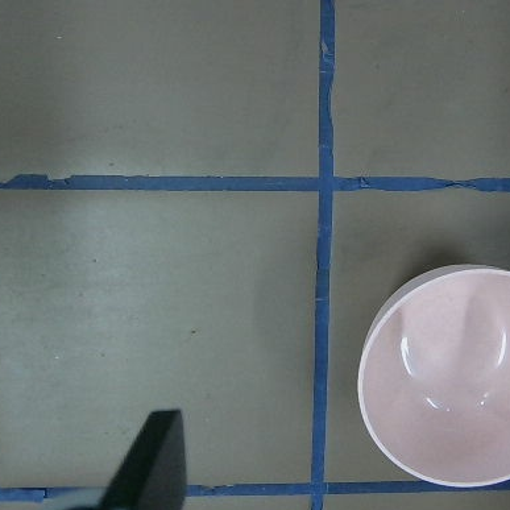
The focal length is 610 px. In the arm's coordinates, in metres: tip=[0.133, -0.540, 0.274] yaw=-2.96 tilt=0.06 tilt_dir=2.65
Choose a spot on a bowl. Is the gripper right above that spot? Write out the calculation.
Bowl: at (473, 355)
Where the gripper would land: (321, 233)
Error right in the picture ≈ 0.112 m
Error up in the picture ≈ -0.095 m
Picture right, in the arm's axes = (cos(yaw), sin(yaw)) = (cos(-2.96), sin(-2.96)) = (-0.984, -0.181)
Picture up, in the arm's axes = (-sin(yaw), cos(yaw)) = (0.181, -0.984)
Move = error right × picture right + error up × picture up = 0.112 × (-0.984, -0.181) + (-0.095) × (0.181, -0.984) = (-0.127, 0.073) m
New position = tip + move = (0.133, -0.540) + (-0.127, 0.073) = (0.006, -0.467) m
Distance to move = √((-0.127)² + 0.073²) = 0.146 m
Lined up (within 0.02 m)? 0.146 ≥ 0.02, so no
